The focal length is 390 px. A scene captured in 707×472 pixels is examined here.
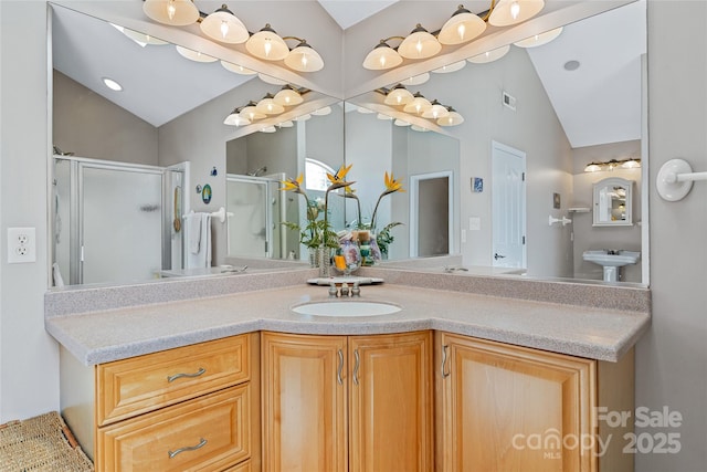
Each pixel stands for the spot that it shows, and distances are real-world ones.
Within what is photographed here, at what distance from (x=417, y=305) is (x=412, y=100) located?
121 cm

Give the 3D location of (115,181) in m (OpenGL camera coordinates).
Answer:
(-1.00, 0.23, -1.63)

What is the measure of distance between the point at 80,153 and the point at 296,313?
3.45 feet

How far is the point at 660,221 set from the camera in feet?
4.42

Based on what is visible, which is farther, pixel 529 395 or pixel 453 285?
pixel 453 285

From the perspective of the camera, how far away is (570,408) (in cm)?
106

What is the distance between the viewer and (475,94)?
1939mm

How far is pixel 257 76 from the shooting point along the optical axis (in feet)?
6.94

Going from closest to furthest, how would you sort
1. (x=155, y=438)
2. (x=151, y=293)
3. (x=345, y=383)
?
(x=155, y=438) < (x=345, y=383) < (x=151, y=293)

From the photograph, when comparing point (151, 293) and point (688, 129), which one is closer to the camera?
point (688, 129)

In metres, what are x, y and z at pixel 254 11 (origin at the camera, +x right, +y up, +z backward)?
(-0.53, 1.20, -2.08)

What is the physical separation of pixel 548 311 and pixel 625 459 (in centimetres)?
52

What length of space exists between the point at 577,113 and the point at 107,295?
2.03 metres

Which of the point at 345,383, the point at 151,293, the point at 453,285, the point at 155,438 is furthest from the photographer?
the point at 453,285

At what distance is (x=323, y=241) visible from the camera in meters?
2.39

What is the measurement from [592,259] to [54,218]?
6.79ft

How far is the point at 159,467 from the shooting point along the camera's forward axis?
113cm

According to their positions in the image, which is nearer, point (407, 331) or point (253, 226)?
point (407, 331)

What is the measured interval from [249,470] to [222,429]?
199 millimetres

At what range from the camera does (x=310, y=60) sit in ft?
7.34

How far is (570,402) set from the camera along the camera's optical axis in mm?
1062

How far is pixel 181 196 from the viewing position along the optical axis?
1795 millimetres

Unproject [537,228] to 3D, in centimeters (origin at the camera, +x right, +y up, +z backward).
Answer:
(82, 3, -172)
